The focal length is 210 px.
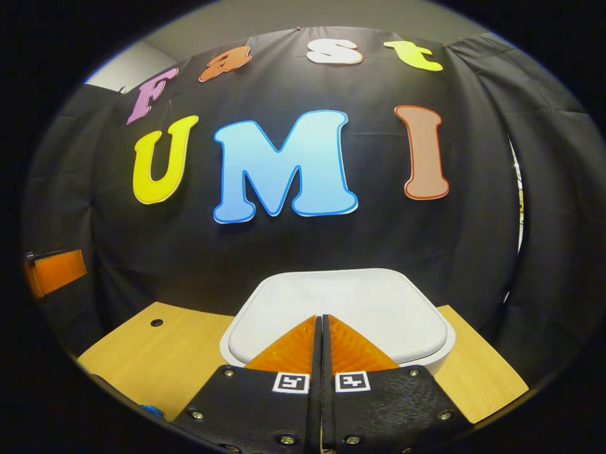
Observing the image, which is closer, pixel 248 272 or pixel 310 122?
pixel 310 122

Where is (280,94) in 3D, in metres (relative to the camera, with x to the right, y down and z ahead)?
(-0.071, -0.409, 0.433)

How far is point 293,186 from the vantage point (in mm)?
441

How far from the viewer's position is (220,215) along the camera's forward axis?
1.572 ft

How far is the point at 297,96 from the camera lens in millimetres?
427

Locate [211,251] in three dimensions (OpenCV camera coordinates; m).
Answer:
(-0.254, 0.076, 0.515)

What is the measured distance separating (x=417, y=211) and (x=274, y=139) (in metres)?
0.406

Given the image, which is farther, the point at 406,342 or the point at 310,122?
the point at 310,122

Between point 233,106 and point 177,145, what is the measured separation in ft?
0.687

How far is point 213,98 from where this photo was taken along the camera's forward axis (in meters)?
0.456

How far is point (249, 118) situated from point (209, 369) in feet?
2.389

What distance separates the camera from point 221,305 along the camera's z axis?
1.867ft

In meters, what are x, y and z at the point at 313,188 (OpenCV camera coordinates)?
(0.022, -0.096, 0.434)

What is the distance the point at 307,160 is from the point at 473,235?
0.517 meters

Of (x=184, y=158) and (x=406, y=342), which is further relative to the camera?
(x=184, y=158)

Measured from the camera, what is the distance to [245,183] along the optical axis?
0.458 m

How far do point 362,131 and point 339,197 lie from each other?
196 millimetres

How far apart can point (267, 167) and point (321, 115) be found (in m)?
0.195

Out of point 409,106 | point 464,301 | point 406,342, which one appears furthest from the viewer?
point 464,301

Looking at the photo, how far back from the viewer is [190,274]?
1.791 ft

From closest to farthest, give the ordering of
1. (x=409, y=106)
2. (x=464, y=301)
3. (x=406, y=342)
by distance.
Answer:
(x=406, y=342)
(x=409, y=106)
(x=464, y=301)

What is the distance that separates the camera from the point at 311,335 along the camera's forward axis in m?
0.111

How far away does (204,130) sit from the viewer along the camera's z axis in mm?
466
